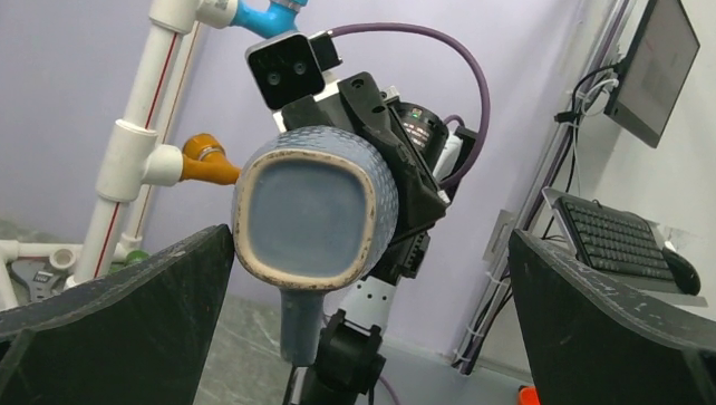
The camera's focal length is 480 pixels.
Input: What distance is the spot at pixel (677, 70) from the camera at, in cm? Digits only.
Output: 79.0
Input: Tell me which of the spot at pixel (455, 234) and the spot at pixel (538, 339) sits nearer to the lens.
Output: spot at pixel (538, 339)
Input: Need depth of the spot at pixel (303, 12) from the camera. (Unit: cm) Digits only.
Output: 82.3
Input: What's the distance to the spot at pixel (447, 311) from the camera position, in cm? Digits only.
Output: 93.6
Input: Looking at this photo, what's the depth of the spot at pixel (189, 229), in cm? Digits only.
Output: 88.3
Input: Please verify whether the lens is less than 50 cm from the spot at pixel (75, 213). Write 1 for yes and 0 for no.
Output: 0
